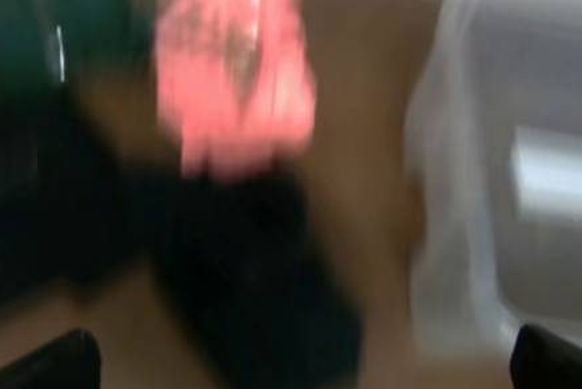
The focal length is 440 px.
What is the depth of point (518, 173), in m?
0.413
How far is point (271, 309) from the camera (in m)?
0.294
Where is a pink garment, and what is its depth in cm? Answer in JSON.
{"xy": [235, 82], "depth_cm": 35.6}
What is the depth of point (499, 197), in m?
0.400
